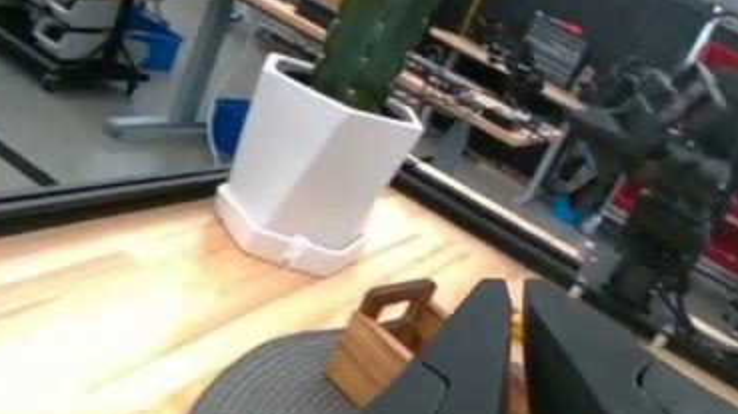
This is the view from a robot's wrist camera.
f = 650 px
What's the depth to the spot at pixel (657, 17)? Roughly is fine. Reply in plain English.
It's roughly 172in from the lens.
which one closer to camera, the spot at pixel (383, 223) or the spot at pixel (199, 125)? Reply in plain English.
Looks like the spot at pixel (383, 223).
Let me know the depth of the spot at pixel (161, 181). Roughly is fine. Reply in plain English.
Roughly 21in from the viewpoint.
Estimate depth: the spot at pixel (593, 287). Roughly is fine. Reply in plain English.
Its depth is about 28in.
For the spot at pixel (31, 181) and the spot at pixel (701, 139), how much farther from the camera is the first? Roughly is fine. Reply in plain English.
About 64in further away.
